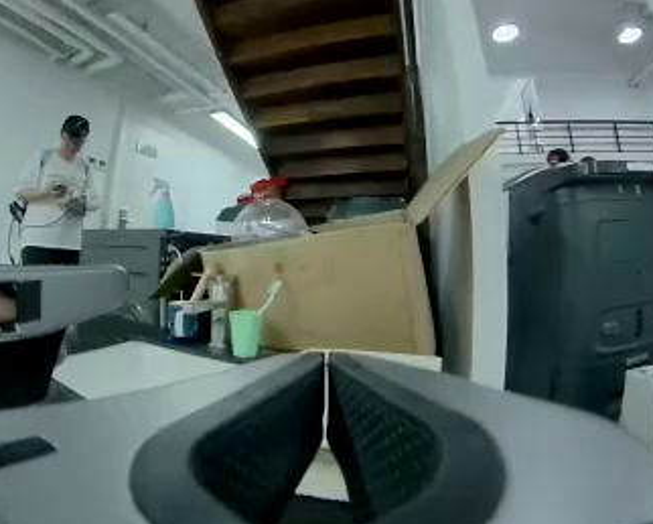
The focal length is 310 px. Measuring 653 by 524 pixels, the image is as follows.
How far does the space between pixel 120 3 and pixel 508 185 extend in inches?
105.88

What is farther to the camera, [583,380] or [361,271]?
[583,380]

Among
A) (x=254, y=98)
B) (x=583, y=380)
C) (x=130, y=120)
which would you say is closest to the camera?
(x=583, y=380)

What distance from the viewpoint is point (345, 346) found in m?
0.680

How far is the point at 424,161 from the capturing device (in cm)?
247.2

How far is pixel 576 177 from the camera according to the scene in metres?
0.718

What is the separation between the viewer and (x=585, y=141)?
5.011 m

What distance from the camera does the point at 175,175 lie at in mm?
3206

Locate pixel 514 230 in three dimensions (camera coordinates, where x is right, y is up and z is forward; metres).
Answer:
(0.627, 0.086, 0.931)

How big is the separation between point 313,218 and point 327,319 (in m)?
2.280

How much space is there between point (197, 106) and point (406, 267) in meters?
3.205

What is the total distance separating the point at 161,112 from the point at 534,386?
372.9cm

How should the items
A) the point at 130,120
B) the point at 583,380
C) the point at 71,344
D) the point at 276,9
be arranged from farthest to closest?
the point at 130,120, the point at 276,9, the point at 583,380, the point at 71,344

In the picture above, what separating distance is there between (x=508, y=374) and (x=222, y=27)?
7.785 feet

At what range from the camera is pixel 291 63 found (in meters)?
1.822

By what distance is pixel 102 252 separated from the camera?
1065mm

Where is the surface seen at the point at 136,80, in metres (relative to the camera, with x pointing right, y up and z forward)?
(-1.942, 1.751, 2.436)

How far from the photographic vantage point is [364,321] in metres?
0.656

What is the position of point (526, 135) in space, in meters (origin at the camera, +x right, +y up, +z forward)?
(4.466, 2.644, 5.673)

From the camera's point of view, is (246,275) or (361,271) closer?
(361,271)

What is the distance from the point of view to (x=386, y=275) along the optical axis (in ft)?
2.038

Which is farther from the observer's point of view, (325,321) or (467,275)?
(467,275)

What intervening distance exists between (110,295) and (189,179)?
12.402 feet
